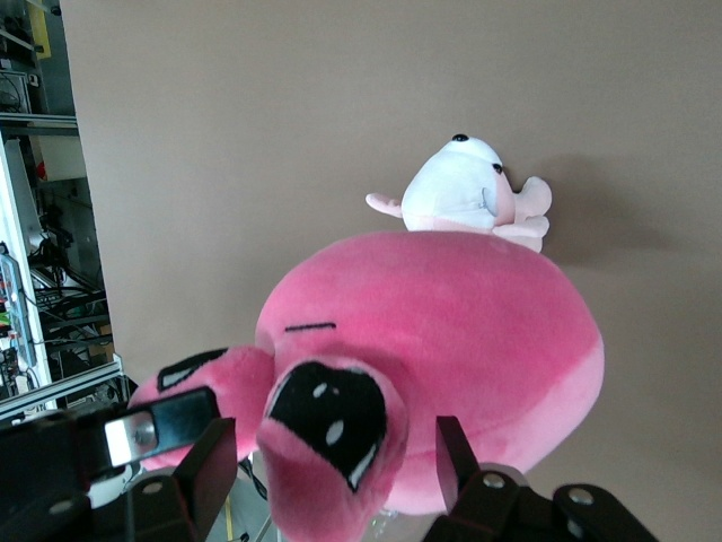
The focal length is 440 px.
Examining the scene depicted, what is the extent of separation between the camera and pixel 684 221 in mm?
409

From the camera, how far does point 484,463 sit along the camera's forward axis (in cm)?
13.7

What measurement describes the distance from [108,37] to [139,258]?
0.55 m

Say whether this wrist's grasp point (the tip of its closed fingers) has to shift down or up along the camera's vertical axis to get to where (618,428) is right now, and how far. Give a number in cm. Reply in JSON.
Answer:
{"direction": "down", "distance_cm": 11.6}

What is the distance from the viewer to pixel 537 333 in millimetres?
175

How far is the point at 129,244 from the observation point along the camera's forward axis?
1.23m

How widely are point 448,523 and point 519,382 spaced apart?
88 millimetres

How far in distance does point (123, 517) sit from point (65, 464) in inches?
1.42

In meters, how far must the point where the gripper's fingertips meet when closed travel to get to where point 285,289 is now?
0.06

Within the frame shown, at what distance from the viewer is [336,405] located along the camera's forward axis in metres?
0.12

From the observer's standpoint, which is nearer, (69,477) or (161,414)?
(69,477)

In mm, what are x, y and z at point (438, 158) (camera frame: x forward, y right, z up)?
(390, 67, 102)

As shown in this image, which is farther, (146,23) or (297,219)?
(146,23)

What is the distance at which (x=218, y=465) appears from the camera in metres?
0.14

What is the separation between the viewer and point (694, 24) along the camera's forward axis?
1.232 feet

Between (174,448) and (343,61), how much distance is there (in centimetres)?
59.6

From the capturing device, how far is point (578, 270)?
480 millimetres

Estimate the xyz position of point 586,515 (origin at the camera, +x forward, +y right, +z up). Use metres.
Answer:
(0.094, 0.048, -0.053)

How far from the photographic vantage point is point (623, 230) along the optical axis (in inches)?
17.44

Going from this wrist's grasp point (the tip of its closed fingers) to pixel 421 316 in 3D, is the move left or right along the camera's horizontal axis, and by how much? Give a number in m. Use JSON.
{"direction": "right", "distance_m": 0.032}

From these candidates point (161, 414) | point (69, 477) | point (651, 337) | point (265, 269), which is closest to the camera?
point (69, 477)

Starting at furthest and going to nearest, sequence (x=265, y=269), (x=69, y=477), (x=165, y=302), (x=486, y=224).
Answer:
(x=165, y=302)
(x=265, y=269)
(x=486, y=224)
(x=69, y=477)

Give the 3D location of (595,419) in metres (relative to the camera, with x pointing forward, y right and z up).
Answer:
(0.502, 0.268, -0.170)

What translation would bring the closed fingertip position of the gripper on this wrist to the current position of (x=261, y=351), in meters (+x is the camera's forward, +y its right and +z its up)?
(0.003, -0.028, 0.030)

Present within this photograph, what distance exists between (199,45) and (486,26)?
0.59 m

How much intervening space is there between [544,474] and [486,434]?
48.6cm
